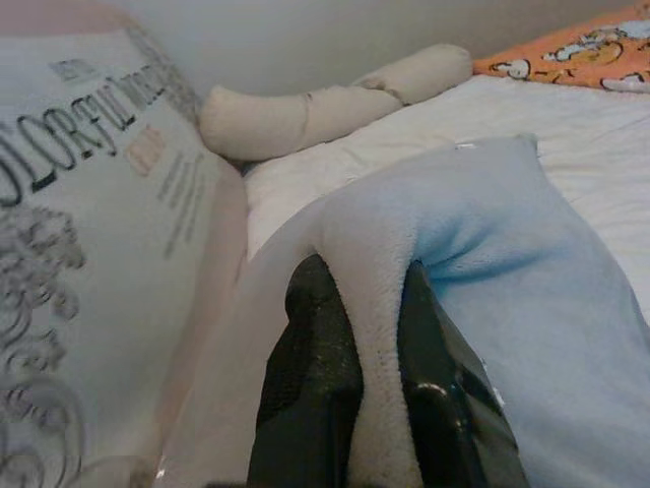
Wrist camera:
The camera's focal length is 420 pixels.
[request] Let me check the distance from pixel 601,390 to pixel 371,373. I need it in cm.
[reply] 6.6
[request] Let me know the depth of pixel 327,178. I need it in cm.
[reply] 85.0
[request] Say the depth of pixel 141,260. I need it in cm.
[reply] 41.5
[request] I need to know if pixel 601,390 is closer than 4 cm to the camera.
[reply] No.
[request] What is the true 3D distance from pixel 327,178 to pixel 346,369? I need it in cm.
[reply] 80.3
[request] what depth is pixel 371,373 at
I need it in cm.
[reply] 6.3
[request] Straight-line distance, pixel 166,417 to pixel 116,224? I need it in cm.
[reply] 19.2
